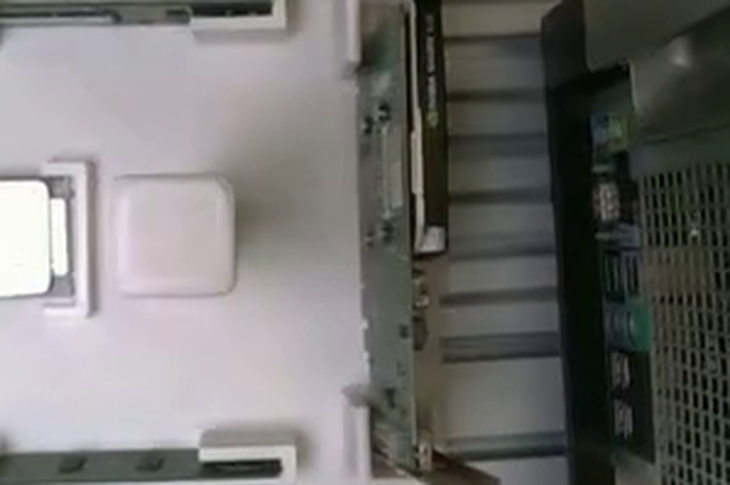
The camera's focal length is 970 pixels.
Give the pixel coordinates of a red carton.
There isn't a red carton in this view.
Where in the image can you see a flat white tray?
(128, 390)
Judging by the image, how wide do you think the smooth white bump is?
About 29 millimeters.
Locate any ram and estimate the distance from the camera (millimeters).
(79, 469), 351 millimeters
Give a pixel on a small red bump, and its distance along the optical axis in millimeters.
No small red bump in view, so I can't say.
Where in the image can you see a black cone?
I don't see the black cone anywhere in the frame.
